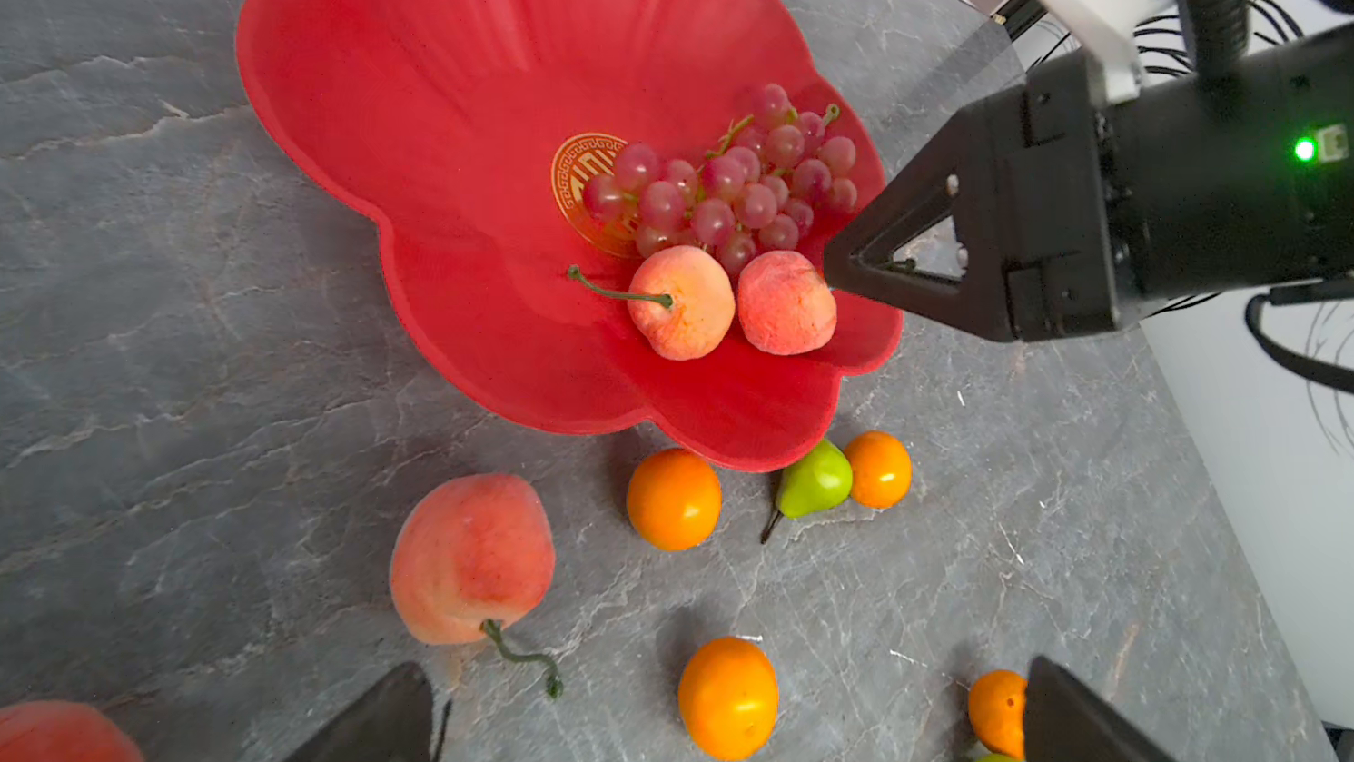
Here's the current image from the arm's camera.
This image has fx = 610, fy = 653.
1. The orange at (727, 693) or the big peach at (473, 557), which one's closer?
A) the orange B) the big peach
B) the big peach
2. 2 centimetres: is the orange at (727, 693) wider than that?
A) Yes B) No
A) Yes
